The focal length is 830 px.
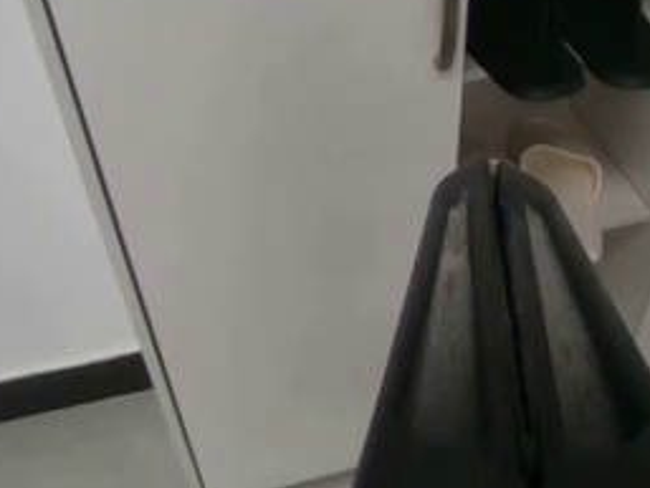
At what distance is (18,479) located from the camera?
1.190 meters

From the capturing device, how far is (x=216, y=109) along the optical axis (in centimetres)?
57.6

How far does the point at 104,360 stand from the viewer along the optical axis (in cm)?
121.9

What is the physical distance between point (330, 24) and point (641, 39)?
329mm

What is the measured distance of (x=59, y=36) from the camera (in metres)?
0.510

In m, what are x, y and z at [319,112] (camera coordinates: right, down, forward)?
(-0.002, -0.095, 0.602)

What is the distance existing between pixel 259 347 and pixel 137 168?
242 mm

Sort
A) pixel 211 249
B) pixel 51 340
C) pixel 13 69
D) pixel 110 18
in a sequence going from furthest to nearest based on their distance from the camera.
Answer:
pixel 51 340 > pixel 13 69 > pixel 211 249 > pixel 110 18

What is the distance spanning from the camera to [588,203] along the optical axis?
902 mm

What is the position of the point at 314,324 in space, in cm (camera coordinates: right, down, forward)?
(-0.7, 7.3, 77.2)

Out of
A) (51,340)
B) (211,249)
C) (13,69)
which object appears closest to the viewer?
(211,249)

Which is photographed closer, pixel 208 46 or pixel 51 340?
pixel 208 46

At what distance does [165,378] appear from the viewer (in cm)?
75.8

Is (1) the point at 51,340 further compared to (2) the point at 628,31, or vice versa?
(1) the point at 51,340

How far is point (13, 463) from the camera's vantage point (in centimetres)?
120.4

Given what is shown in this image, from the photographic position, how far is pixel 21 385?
121.4 cm

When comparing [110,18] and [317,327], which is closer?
[110,18]

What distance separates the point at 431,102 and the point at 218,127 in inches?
6.27

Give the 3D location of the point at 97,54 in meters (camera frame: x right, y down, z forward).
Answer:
(-0.136, -0.116, 0.525)

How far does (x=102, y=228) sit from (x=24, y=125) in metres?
0.369

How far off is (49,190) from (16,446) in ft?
1.386

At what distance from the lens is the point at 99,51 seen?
1.719ft

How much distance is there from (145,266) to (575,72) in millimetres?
387
